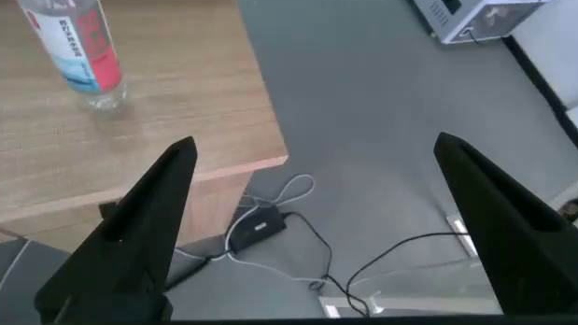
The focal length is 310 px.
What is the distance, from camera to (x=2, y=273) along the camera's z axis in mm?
736

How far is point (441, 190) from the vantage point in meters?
1.375

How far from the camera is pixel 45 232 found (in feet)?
1.354

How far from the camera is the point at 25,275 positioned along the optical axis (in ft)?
2.461
